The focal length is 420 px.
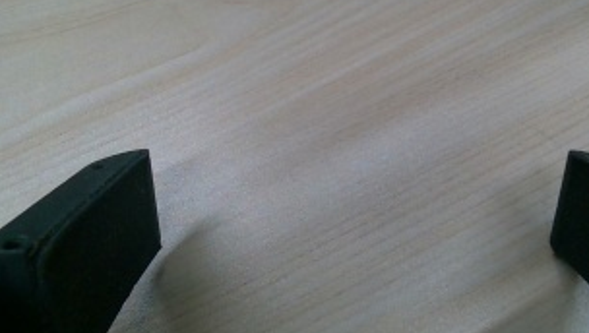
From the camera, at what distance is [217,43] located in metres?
0.136

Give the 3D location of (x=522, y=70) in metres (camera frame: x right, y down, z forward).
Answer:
(0.068, -0.029, 0.120)

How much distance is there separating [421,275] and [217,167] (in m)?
0.061

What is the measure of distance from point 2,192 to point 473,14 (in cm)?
15.1

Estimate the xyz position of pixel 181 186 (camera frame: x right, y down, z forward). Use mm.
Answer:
(-31, 5, 117)

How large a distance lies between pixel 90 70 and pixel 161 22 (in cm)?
2.8

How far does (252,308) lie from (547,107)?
0.318ft

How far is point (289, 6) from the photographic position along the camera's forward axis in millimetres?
139

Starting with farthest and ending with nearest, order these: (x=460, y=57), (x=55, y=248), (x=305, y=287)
(x=460, y=57), (x=305, y=287), (x=55, y=248)

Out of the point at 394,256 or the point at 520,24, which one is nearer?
the point at 394,256

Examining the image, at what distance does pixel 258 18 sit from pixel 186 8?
26mm

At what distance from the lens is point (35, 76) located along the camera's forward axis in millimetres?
138

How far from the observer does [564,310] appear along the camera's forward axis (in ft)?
0.309

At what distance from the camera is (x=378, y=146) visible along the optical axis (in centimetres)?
11.6

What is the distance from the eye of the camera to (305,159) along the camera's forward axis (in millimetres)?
117

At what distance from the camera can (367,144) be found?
116mm

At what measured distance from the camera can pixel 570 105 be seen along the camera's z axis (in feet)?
0.375

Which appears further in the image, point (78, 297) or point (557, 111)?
point (557, 111)

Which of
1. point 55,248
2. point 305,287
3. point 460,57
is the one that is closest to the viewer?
point 55,248

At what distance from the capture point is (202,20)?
0.140 m

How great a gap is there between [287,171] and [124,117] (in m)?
0.053

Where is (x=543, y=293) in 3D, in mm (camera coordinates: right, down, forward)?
(58, 30, 96)

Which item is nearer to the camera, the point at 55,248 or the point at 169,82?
the point at 55,248
